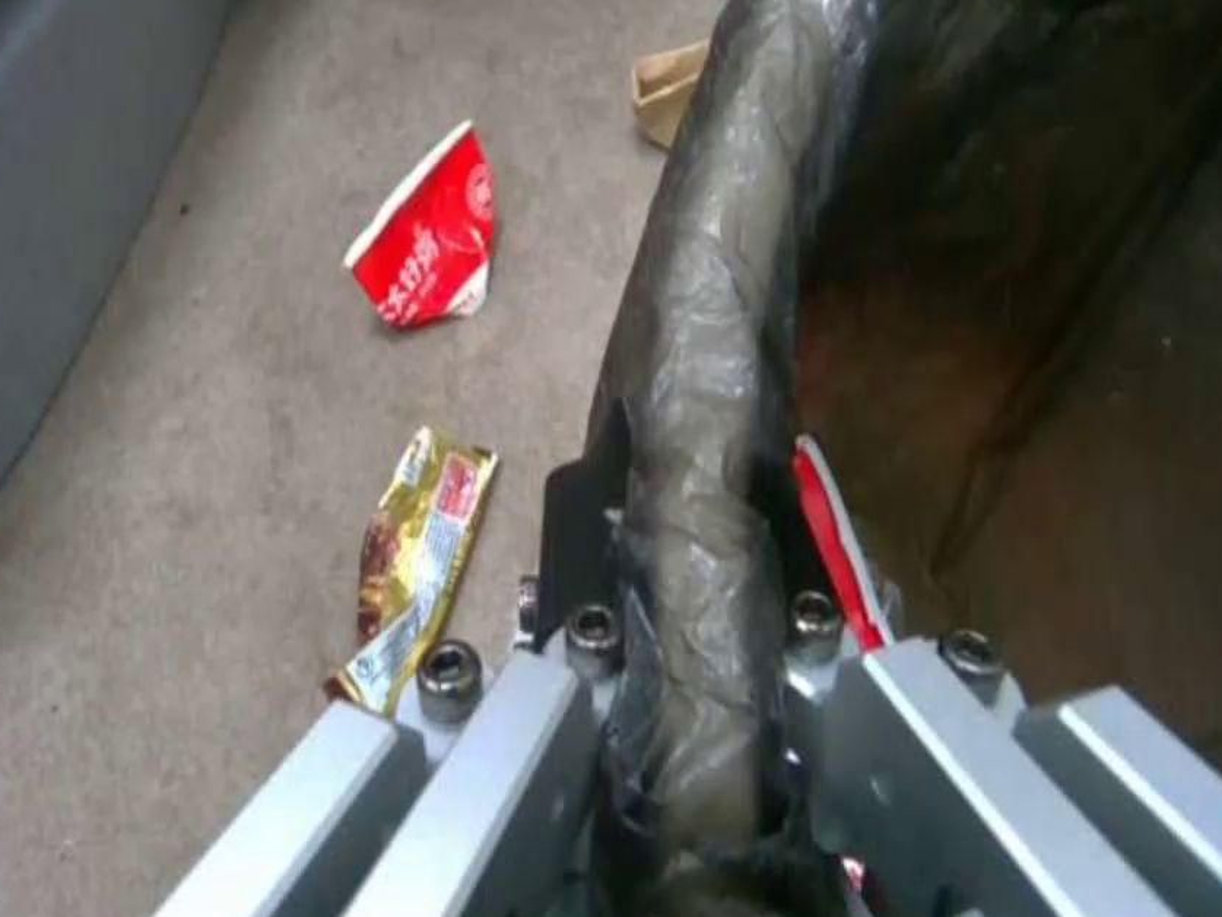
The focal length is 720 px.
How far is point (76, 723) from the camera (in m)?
0.455
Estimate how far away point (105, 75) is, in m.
0.628
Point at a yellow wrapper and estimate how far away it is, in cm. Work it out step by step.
Position in the image: (419, 538)
Edge pixels: (361, 556), (454, 588)
Apparent size = √((454 - 361)² + (588 - 556)²) = 98 px
True size ≈ 6.7 cm
Depth = focal length · true size / apparent size = 720 · 6.7 / 98 = 49.2 cm
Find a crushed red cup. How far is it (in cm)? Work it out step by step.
Position in the image: (419, 260)
Edge pixels: (377, 312), (492, 187)
Apparent size = √((492 - 377)² + (312 - 187)²) = 170 px
True size ≈ 14.6 cm
Depth = focal length · true size / apparent size = 720 · 14.6 / 170 = 61.8 cm
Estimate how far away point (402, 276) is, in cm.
61.1
